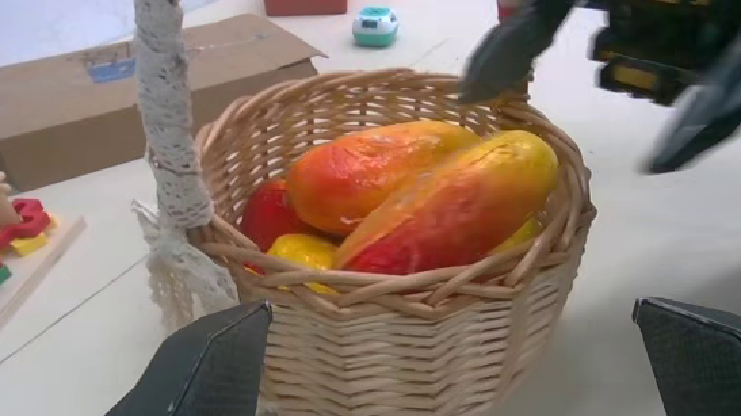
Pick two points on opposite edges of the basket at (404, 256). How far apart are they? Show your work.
True size ≈ 16.5 cm
Endpoints: (153, 240), (576, 268)
Size in pixels = √((576 - 153)² + (268 - 240)²) = 424 px
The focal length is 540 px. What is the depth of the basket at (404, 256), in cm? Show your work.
Distance from the camera = focal length × true size / size in pixels = 540 × 16.5 / 424 = 21.0 cm
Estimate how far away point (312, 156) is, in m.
0.271
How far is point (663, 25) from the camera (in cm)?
19.7
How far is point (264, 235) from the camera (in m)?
0.284
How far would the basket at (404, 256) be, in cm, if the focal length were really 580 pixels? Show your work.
Distance from the camera = focal length × true size / size in pixels = 580 × 16.5 / 424 = 22.6 cm
